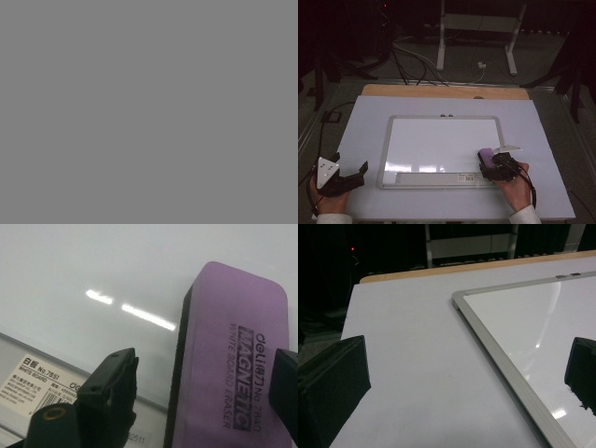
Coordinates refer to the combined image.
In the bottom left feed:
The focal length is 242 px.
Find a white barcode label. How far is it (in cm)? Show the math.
Pixel: (37, 379)
Opposite edges: (25, 415), (51, 364)
Apparent size = sqrt((51 - 25)**2 + (415 - 364)**2) = 57 px
Actual size ~ 3.1 cm
Depth = focal length * actual size / apparent size = 242 * 3.1 / 57 = 13.2 cm
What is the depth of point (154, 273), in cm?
17.1
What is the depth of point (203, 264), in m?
0.172
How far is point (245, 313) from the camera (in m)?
0.123
